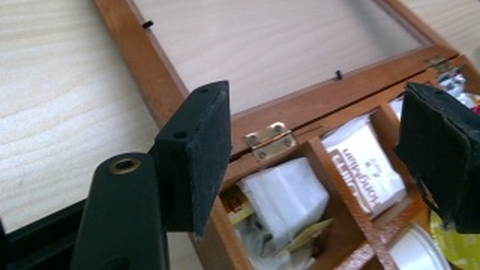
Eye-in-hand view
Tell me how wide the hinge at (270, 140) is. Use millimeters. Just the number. 14
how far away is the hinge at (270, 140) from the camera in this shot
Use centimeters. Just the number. 16.3
